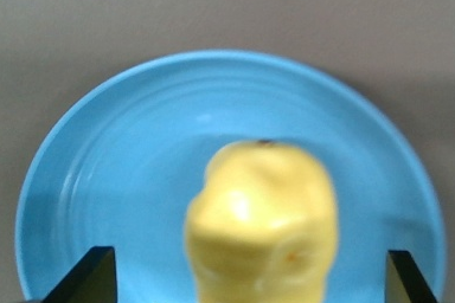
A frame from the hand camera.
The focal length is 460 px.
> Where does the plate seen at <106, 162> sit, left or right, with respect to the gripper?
Left
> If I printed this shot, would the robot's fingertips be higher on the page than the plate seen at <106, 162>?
No
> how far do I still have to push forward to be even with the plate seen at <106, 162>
59 millimeters
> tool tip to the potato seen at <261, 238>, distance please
12 millimeters
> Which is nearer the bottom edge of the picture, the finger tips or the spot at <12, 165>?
The finger tips
